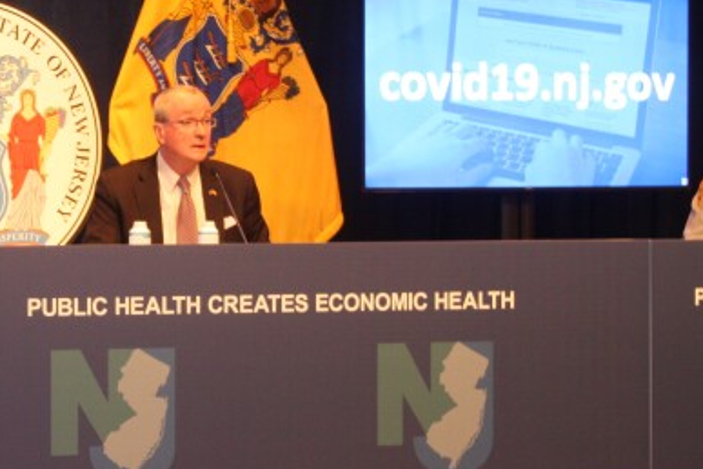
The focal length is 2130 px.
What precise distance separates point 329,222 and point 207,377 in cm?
223

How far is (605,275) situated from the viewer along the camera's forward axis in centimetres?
659

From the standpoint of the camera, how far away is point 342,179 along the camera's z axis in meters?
8.72

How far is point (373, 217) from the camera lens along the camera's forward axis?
28.9 ft

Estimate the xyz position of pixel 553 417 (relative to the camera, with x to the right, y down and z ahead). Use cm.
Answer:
(61, 55, 653)

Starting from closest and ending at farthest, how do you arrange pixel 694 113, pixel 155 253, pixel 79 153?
1. pixel 155 253
2. pixel 79 153
3. pixel 694 113

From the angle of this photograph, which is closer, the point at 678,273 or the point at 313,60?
the point at 678,273

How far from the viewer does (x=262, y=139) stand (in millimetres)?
8299

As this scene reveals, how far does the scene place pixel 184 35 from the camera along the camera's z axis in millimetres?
8177

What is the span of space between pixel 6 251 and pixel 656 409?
205 centimetres

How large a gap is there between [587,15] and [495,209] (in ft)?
3.35

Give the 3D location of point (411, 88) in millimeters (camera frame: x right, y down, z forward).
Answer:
(230, -563, 8248)

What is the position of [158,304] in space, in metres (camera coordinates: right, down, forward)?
(-0.56, 0.20, 6.15)

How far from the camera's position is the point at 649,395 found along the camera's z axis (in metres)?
6.61

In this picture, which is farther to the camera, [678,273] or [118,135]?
[118,135]

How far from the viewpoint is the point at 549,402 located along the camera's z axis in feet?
21.4

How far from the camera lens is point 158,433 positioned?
6.15 metres

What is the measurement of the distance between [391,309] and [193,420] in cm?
68

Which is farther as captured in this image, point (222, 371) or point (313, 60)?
point (313, 60)

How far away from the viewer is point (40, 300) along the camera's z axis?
6.07m

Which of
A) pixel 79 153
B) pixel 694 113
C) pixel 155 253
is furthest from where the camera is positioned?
pixel 694 113

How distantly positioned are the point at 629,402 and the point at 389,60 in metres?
2.11

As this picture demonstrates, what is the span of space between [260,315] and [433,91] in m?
2.24
